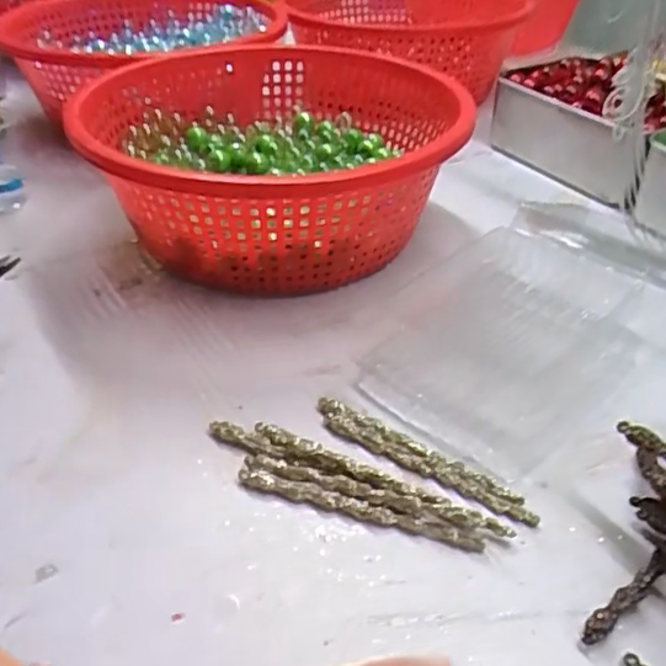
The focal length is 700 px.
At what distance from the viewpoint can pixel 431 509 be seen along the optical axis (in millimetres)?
419

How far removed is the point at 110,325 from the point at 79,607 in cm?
26.9

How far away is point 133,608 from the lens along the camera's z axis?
0.377m

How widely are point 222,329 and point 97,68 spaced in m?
0.338

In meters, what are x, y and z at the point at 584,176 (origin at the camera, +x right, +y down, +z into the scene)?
(0.269, -0.168, 0.751)

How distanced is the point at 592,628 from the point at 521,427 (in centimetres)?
13.9

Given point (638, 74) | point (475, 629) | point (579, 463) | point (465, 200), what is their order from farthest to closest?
point (465, 200) > point (638, 74) > point (579, 463) > point (475, 629)

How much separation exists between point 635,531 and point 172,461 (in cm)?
29.6

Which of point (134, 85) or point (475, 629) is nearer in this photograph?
point (475, 629)

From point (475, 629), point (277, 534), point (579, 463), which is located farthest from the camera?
point (579, 463)

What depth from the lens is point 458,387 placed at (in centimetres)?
49.6

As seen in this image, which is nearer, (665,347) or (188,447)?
(188,447)

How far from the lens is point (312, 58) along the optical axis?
77.5cm

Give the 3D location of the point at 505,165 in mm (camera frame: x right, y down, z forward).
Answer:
(205, -199, 832)

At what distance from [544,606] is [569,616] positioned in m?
0.013

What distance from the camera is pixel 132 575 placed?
1.301 ft

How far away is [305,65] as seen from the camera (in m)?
0.788

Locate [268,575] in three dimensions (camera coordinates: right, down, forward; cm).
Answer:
(-3.6, 13.7, 39.4)

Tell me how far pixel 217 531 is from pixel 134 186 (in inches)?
11.13

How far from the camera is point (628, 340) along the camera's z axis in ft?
1.793

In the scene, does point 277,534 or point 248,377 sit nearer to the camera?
point 277,534

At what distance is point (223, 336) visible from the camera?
57.8 centimetres

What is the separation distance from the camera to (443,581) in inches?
15.50
